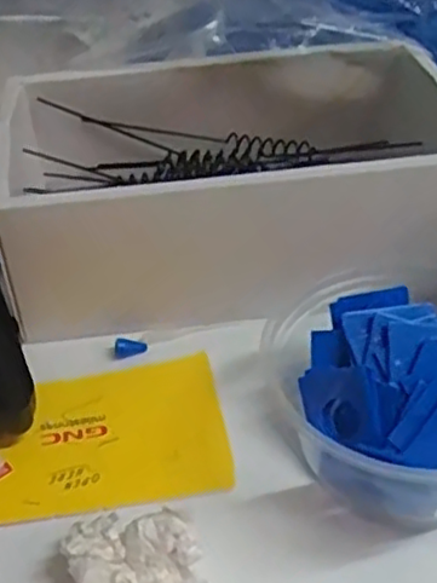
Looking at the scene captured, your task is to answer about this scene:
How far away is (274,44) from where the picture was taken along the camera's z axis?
1.435 feet

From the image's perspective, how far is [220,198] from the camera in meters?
0.349

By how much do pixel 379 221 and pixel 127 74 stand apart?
17.0 centimetres

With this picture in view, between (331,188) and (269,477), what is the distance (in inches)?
5.28

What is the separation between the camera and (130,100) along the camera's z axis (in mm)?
441

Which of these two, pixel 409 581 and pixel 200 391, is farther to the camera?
pixel 200 391

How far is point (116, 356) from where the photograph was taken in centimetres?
38.2

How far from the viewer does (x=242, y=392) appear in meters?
0.360

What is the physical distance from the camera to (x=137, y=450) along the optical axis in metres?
0.338

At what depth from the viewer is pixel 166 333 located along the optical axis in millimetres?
392

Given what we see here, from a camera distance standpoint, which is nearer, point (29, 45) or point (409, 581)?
point (409, 581)

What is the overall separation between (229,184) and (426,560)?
0.176 m

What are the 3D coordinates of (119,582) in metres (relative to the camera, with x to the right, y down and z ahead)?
(-0.036, 0.104, 0.271)

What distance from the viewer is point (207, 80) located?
43.9cm

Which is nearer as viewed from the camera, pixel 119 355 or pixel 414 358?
pixel 414 358

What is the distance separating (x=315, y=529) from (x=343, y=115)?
0.857 ft

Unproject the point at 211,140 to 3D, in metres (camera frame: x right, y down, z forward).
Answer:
(-0.005, -0.093, 0.464)

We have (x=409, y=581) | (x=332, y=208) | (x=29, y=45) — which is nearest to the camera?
(x=409, y=581)

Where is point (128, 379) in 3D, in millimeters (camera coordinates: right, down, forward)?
(-44, 43, 367)

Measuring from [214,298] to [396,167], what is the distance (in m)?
0.108

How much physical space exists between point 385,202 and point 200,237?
90 mm

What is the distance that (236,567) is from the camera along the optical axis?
296mm

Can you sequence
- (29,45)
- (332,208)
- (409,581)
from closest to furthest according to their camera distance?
(409,581), (332,208), (29,45)
